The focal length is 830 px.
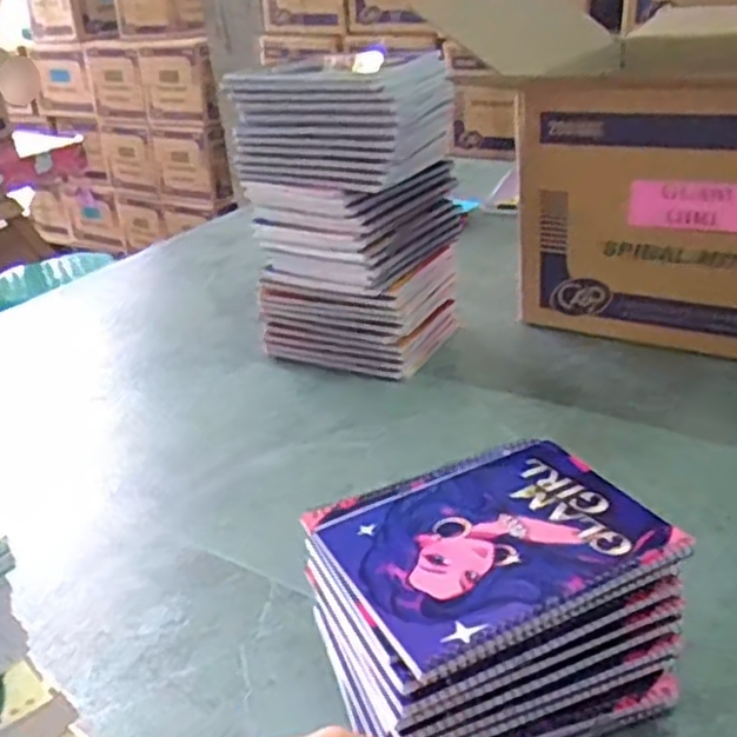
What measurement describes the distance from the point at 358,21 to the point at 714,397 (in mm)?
2150

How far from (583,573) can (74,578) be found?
17.56 inches

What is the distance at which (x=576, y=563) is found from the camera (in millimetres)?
513

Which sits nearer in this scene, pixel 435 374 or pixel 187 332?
pixel 435 374

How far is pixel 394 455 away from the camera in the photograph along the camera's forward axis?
0.840 metres

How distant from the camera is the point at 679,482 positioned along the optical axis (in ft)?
2.516

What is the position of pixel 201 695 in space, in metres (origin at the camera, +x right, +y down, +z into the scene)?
(-0.119, 0.233, 0.591)

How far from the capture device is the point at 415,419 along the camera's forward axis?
896mm

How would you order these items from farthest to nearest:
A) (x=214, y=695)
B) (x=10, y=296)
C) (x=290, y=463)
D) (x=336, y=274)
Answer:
(x=10, y=296) → (x=336, y=274) → (x=290, y=463) → (x=214, y=695)

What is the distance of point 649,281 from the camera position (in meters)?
0.972

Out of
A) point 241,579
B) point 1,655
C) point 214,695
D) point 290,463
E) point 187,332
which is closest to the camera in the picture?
point 1,655

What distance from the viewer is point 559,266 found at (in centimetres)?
102.3

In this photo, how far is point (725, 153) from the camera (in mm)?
863

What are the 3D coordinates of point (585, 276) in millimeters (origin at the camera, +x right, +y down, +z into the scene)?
(263, -112, 1010)

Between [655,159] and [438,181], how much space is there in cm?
26.4

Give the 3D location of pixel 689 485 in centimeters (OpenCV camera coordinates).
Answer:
(29.3, 10.7, 76.1)

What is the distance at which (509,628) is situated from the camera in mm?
469

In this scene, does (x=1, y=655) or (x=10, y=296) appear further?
(x=10, y=296)

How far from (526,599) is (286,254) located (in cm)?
60.2

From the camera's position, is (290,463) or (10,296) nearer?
(290,463)

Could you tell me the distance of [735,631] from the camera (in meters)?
0.616

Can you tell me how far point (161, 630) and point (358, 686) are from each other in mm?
216

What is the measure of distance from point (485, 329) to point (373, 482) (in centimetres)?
34.9
